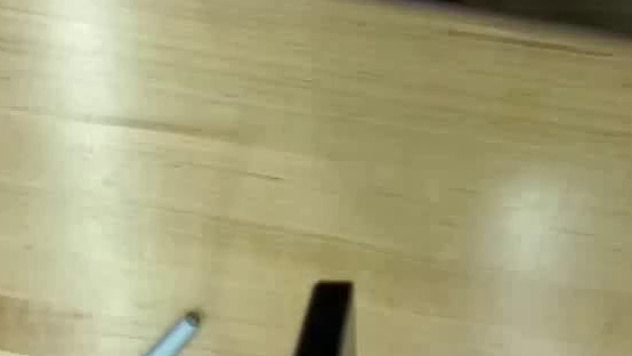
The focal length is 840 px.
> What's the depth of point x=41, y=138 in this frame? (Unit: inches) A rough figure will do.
approx. 14 inches
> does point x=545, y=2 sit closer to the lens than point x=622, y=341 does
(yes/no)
no
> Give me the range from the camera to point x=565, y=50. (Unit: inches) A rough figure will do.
approx. 12 inches
